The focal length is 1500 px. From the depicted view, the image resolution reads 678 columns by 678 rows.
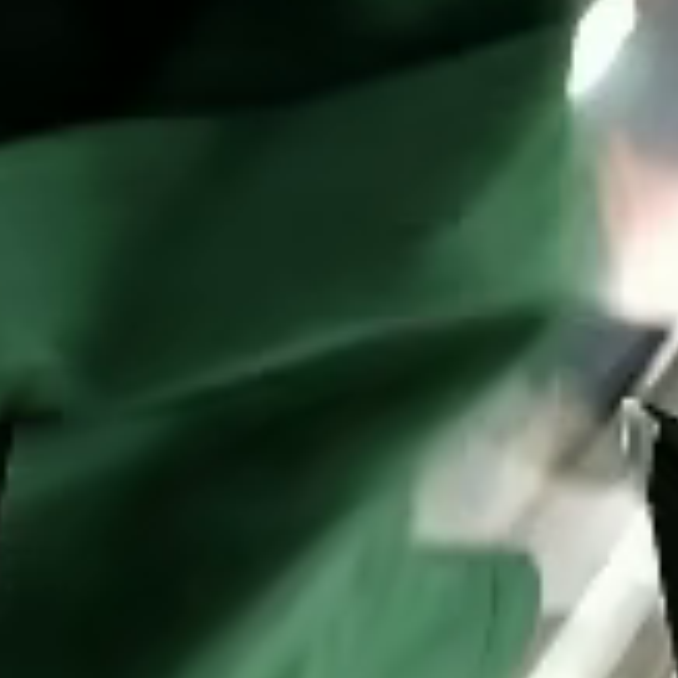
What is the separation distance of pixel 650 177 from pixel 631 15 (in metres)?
0.066

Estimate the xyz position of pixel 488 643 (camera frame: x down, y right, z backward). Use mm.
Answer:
(99, 48, -492)

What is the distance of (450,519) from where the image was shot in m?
0.474

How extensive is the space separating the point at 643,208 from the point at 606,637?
15.7 centimetres

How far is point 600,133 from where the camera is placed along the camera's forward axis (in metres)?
0.498

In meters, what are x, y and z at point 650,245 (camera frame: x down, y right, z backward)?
(-0.034, 0.114, -0.548)

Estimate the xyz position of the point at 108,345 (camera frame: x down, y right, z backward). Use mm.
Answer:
(1, -47, -304)

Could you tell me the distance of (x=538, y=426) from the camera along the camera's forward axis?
50.7 cm

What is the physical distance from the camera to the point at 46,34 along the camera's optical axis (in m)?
0.299

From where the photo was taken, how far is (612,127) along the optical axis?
503 mm

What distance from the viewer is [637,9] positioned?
50.0cm

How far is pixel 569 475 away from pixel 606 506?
0.032 m

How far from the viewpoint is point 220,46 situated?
32.1 cm

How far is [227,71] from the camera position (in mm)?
321

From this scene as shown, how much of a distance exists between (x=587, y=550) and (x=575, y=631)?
0.098 ft

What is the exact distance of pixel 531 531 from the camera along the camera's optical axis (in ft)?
1.699

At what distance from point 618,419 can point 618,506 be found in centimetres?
3.3
